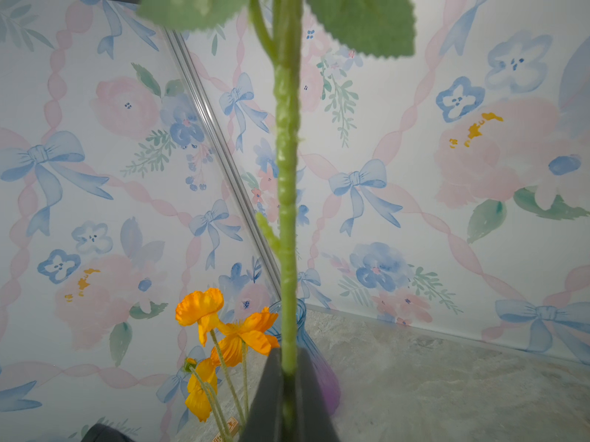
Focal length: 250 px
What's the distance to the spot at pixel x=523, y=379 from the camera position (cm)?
The camera is 45.1 cm from the spot at pixel x=523, y=379.

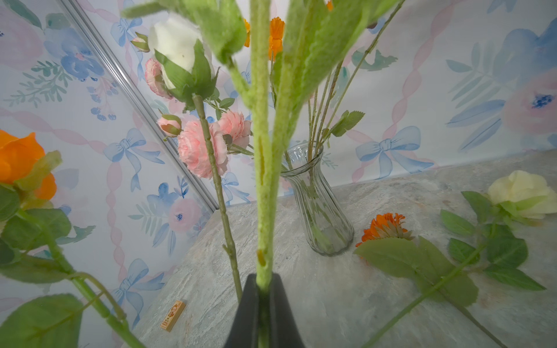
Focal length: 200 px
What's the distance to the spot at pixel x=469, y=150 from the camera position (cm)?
The camera is 44.6 cm from the spot at pixel x=469, y=150.

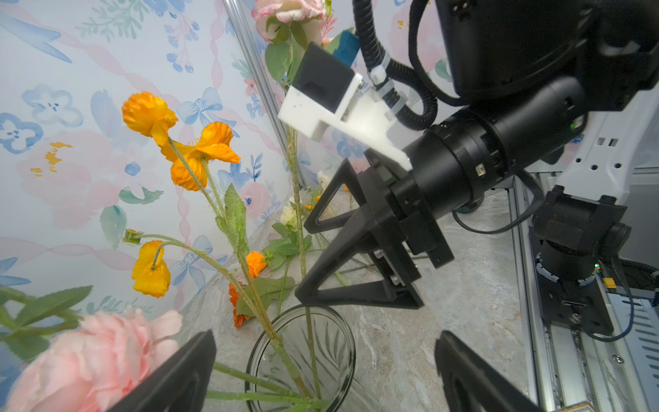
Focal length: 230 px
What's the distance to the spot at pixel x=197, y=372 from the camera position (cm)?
The camera is 8.0 cm from the spot at pixel x=197, y=372.

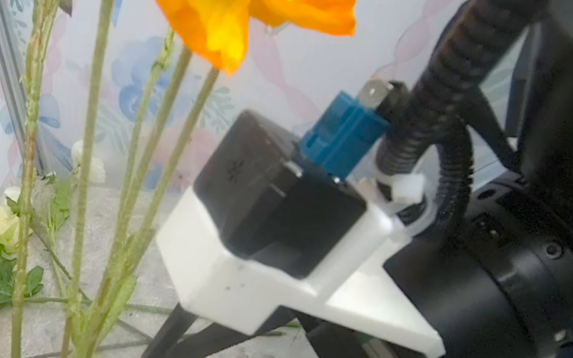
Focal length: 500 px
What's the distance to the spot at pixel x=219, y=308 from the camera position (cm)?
The camera is 13.0 cm from the spot at pixel x=219, y=308.

